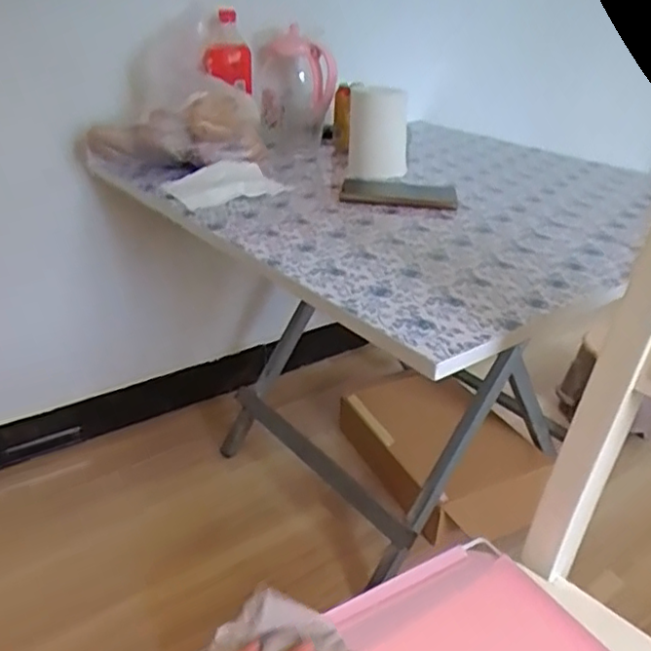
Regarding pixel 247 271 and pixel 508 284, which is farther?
pixel 247 271

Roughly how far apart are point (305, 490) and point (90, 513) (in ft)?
1.32

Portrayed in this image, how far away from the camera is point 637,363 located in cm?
44.8

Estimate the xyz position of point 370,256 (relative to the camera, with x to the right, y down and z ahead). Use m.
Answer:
(0.051, -0.077, 0.708)

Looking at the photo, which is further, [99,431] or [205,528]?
[99,431]

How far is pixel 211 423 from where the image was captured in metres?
1.38

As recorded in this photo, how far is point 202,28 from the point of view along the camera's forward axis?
98.8 centimetres

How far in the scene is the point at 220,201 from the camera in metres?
0.86

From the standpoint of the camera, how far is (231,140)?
0.93m

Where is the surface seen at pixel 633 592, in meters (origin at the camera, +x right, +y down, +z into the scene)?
(0.498, 0.431, 1.018)

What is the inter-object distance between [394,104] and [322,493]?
744 millimetres

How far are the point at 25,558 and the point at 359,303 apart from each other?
2.629 ft

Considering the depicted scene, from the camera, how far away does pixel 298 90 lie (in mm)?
1102

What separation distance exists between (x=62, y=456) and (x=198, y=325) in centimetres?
36.8

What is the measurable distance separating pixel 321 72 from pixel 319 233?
0.46 meters

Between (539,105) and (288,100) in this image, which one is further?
(539,105)

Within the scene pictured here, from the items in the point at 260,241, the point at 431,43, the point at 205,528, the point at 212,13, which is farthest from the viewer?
the point at 431,43

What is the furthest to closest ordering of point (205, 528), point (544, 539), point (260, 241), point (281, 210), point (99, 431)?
point (99, 431)
point (205, 528)
point (281, 210)
point (260, 241)
point (544, 539)

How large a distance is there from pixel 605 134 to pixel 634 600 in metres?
1.52

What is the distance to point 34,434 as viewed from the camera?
1210 millimetres

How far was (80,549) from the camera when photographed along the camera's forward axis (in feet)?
3.50

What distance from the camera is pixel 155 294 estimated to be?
3.564 feet

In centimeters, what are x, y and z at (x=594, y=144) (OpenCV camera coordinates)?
(87.0, -58.4, 203.4)
